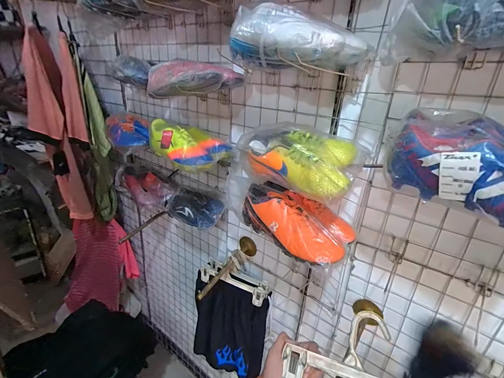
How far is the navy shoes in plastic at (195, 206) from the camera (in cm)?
85.7
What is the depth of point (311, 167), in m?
0.477
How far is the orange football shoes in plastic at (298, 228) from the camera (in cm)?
57.1
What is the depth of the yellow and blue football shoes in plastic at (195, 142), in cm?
76.1
